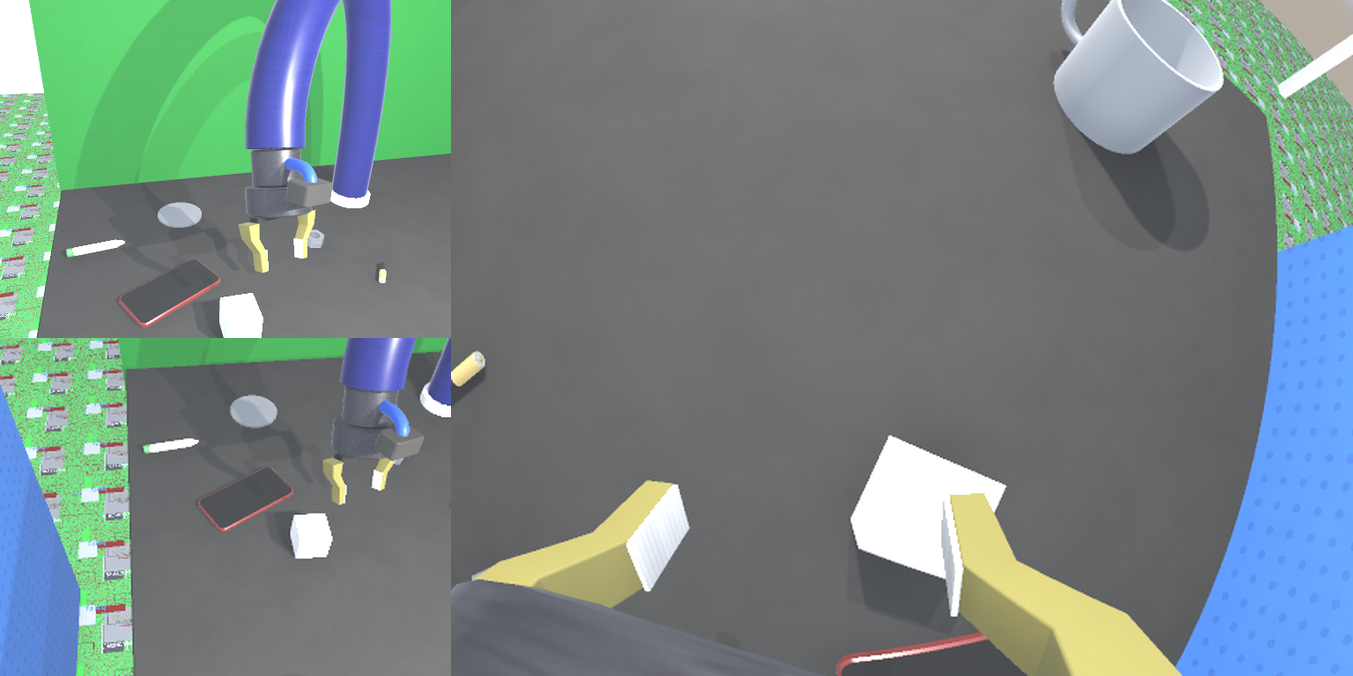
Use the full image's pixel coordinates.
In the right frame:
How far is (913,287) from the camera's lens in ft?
0.720

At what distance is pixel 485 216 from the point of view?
176 millimetres

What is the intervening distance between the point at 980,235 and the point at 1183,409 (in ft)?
0.579

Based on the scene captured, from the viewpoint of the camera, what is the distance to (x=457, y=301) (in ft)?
0.545

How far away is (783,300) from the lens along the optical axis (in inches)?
8.12

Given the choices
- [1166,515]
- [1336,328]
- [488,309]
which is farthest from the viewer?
[1336,328]

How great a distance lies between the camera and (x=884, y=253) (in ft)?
0.718

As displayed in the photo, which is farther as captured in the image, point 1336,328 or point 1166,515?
point 1336,328

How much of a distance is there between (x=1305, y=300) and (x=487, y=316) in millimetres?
878

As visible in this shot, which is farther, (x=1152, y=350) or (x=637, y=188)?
(x=1152, y=350)

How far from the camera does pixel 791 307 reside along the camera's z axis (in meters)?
0.206

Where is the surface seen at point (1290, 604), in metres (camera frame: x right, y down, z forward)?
(0.453, 0.307, 0.295)

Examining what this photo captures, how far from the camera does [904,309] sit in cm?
21.7

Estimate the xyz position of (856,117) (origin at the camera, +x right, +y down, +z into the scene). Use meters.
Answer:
(-0.026, -0.127, 0.228)

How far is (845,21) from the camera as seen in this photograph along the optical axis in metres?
0.238

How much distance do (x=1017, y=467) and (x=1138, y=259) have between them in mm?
155

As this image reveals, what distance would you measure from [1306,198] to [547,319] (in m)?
3.000
